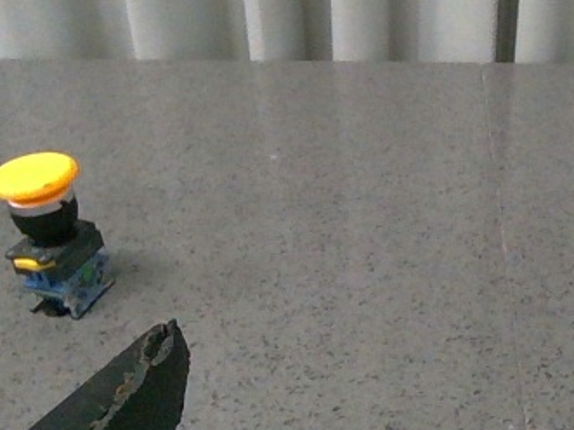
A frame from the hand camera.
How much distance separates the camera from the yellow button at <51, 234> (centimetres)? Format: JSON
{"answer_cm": 34.3}

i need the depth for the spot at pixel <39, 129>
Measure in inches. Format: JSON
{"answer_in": 22.1}

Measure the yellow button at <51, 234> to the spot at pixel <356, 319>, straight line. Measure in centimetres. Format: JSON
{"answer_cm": 15.0}

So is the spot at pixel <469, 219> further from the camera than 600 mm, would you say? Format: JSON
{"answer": false}

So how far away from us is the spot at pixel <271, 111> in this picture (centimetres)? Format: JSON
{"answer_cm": 56.0}

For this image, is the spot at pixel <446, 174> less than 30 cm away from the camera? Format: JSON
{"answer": false}

